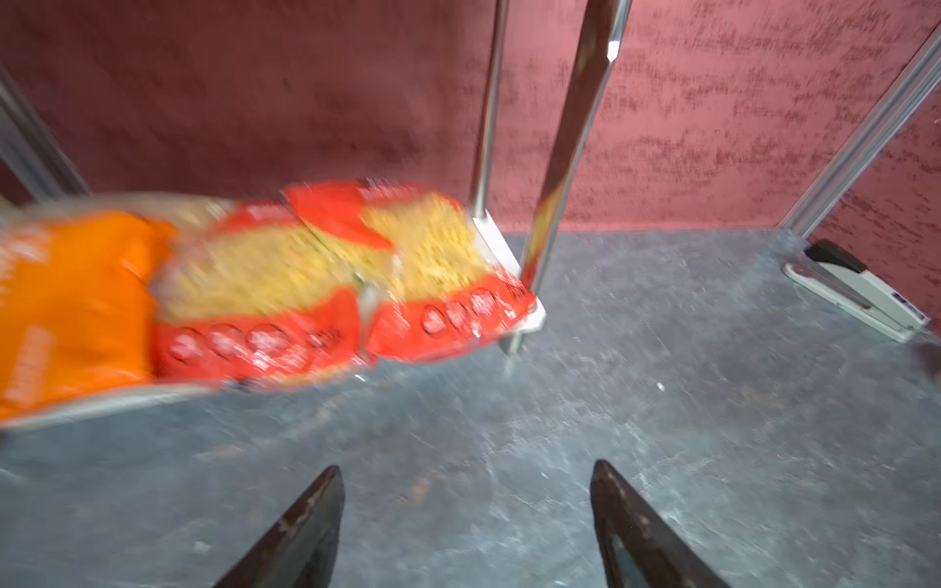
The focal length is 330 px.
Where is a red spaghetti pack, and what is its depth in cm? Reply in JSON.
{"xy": [452, 301], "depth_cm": 26.1}
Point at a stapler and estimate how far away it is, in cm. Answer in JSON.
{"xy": [828, 272], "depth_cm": 49.4}
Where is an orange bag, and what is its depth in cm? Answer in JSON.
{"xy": [76, 266], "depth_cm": 24.3}
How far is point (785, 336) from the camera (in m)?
0.43
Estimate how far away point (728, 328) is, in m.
0.43
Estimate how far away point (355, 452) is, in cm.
28.9
